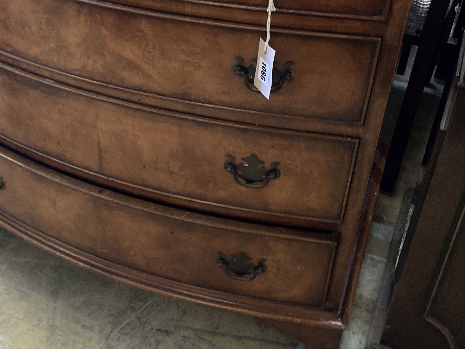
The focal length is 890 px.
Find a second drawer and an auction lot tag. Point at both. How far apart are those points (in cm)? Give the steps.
Second drawer: at (149, 47), depth ≈ 117.8 cm
Auction lot tag: at (264, 69), depth ≈ 112.5 cm
Difference across the image ≈ 14.8 cm
Depth difference = 117.8 − 112.5 = 5.3 cm
Distance = √(difference across the image² + depth difference²) = √(14.8² + 5.3²) = 15.7 cm
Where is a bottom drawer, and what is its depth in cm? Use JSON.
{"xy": [144, 226], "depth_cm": 135.9}
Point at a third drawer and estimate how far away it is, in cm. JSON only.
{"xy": [149, 144], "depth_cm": 127.0}
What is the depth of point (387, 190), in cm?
178.4
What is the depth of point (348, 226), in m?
1.25
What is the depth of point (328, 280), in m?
1.32
